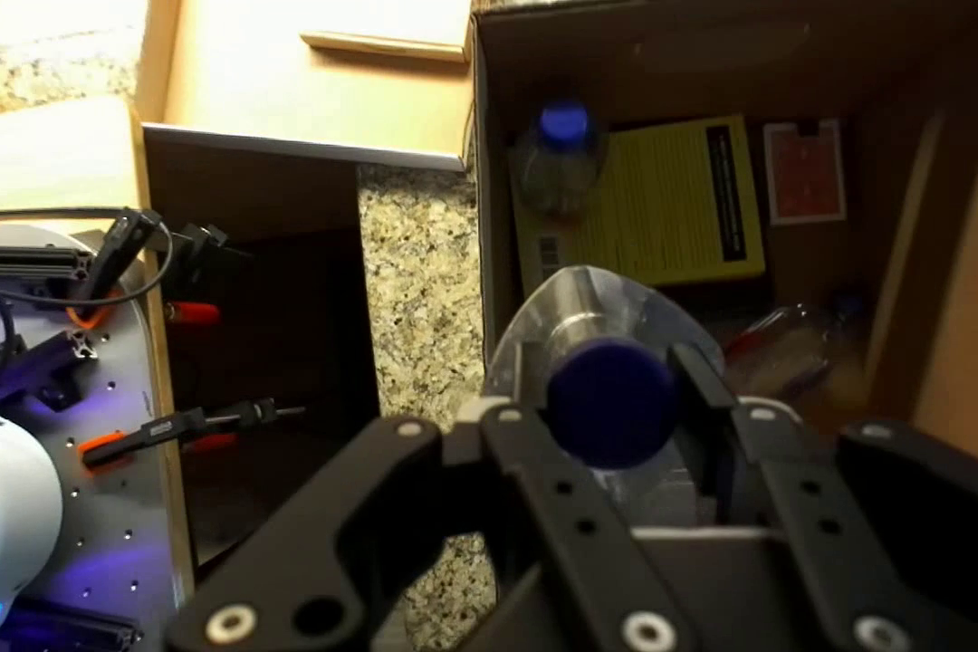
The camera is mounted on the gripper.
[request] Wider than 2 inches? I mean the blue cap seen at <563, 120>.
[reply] nope
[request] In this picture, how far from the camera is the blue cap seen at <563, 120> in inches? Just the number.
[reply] 16.1
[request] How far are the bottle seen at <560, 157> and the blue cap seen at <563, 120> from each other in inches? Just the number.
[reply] 0.9
